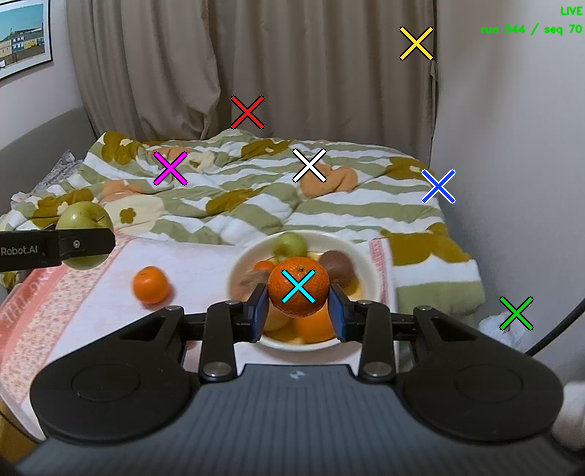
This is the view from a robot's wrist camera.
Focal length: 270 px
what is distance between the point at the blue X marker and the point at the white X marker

0.656 m

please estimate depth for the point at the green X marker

0.524 m

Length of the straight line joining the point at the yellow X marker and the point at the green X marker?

1.226 m

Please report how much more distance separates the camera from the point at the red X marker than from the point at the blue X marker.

0.231 m

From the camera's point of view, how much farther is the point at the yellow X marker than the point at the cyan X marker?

0.891 m

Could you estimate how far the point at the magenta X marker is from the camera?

1.063 m

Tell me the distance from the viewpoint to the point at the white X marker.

0.984 m

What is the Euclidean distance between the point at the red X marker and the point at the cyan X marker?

1.454 m

